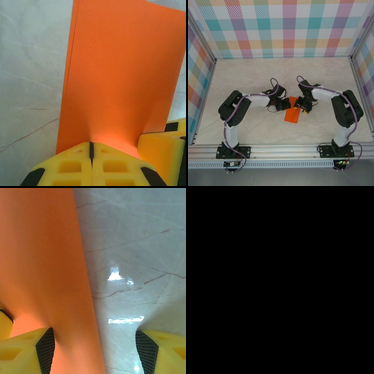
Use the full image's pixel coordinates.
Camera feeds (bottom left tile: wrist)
- Which direction along the image's vertical axis must the gripper shift to point at the orange paper at column 23, row 255?
- Up
- Sideways adjustment for the orange paper at column 23, row 255?
- 34 mm left
